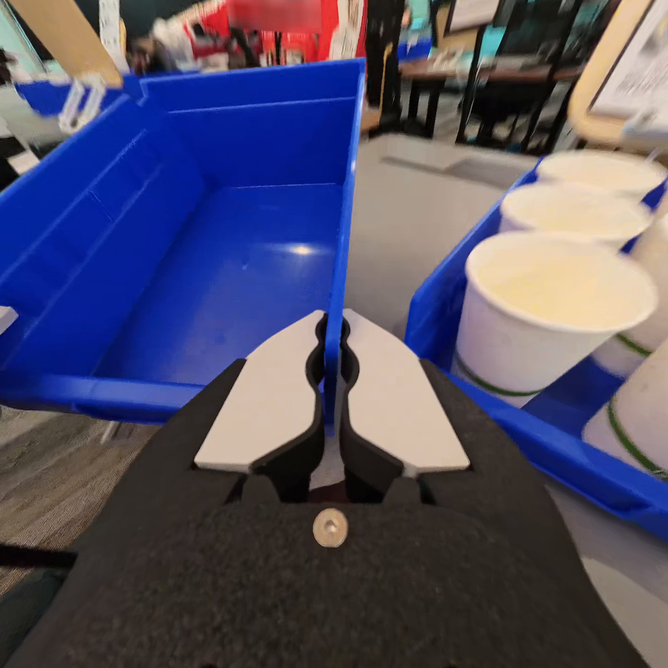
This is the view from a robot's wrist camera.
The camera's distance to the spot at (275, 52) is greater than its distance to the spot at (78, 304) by 759 millimeters.
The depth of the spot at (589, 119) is 304 millimeters.
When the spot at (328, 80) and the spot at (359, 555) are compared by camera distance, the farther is the spot at (328, 80).
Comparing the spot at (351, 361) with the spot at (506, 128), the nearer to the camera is the spot at (351, 361).
